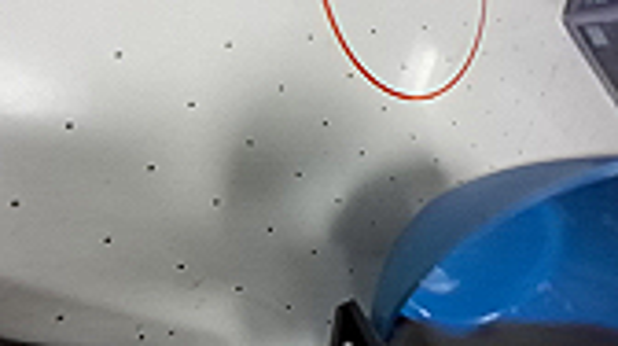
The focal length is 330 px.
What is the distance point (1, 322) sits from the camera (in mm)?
96

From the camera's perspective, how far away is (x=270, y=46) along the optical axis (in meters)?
0.125

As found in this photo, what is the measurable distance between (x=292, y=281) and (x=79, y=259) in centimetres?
7.7

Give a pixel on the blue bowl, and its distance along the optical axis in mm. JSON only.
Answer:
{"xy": [516, 259], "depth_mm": 162}

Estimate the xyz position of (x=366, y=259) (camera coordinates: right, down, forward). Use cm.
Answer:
(2.7, 4.1, 15.8)

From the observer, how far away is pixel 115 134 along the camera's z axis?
0.341ft

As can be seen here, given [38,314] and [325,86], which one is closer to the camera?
[38,314]

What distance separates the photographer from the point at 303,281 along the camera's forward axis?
14.5cm

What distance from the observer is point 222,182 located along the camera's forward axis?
0.122 metres

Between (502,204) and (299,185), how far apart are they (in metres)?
0.073

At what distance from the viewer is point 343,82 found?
14.2 centimetres

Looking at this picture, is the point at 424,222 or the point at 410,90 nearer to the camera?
the point at 424,222

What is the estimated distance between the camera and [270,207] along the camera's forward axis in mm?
132

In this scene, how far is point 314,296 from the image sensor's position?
0.148 metres

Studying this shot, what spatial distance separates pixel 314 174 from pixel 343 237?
0.108 feet

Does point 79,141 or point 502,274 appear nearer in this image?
point 79,141

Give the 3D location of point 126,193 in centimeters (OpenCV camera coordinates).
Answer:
(-5.9, 0.6, 10.8)

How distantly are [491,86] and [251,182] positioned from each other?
0.549ft
